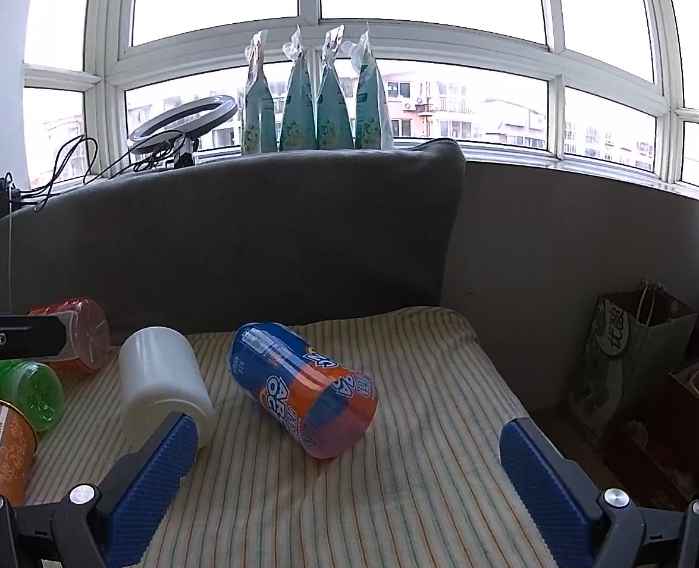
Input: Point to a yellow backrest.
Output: not in this picture
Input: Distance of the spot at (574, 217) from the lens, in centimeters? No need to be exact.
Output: 44
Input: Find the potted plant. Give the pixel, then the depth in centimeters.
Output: can't see any potted plant
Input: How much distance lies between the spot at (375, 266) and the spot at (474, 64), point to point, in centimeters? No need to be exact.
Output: 101
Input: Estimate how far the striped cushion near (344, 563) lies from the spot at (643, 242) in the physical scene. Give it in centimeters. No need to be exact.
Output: 63
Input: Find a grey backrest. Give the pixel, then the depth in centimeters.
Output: (225, 236), 40 centimetres
